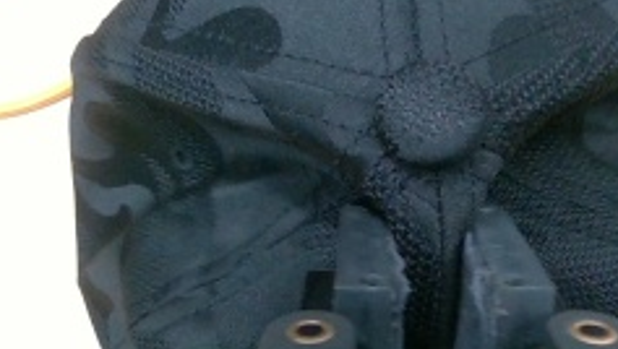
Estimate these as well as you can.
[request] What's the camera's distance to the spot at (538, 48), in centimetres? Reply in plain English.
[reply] The spot at (538, 48) lies at roughly 9.5 centimetres from the camera.
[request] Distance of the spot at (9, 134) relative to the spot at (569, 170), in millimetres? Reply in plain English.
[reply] The spot at (569, 170) and the spot at (9, 134) are 224 millimetres apart.
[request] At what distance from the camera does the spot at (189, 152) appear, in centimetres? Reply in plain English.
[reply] The spot at (189, 152) lies at roughly 11.4 centimetres from the camera.
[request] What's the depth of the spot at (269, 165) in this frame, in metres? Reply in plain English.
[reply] The depth of the spot at (269, 165) is 0.109 metres.
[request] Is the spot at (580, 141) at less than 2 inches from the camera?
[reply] No
